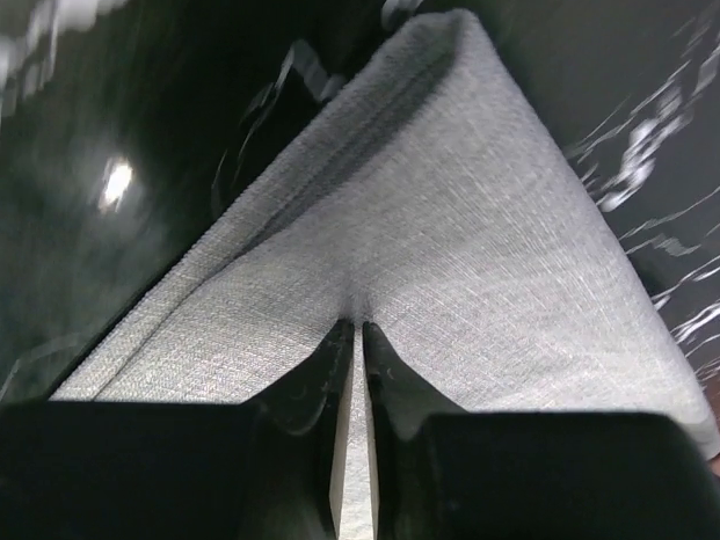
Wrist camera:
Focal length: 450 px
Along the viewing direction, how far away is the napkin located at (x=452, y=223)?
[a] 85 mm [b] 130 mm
b
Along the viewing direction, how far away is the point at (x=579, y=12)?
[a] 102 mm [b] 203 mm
a
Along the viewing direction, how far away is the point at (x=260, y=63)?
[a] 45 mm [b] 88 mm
b
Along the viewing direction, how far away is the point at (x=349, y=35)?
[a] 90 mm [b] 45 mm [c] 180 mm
a
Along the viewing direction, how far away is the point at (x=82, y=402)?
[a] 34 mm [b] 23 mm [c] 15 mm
a
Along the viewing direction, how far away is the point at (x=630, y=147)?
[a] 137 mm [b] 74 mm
a
